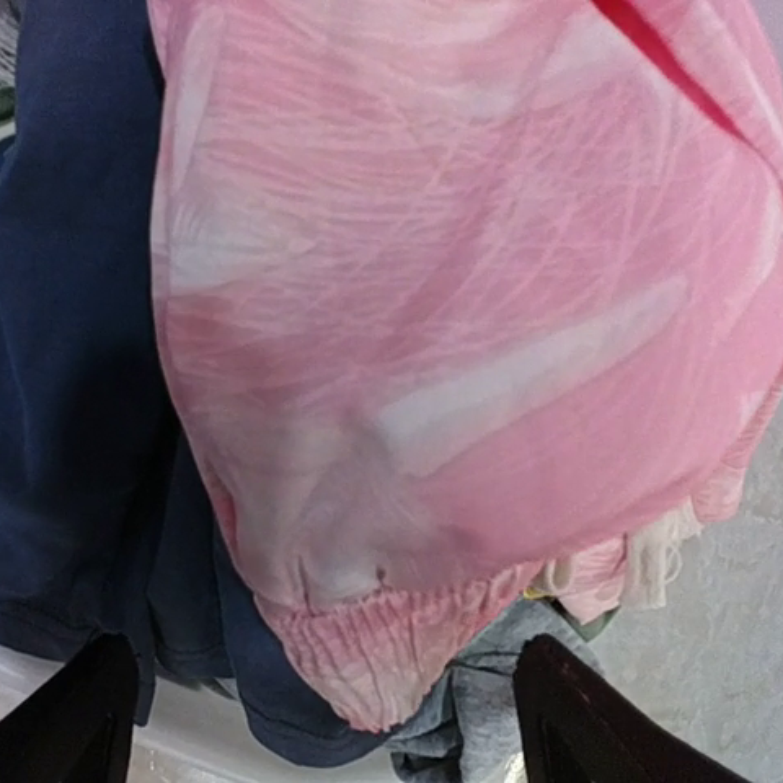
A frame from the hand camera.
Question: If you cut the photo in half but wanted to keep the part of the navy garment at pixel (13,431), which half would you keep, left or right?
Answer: Left.

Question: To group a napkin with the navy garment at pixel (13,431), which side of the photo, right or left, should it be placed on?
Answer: Left.

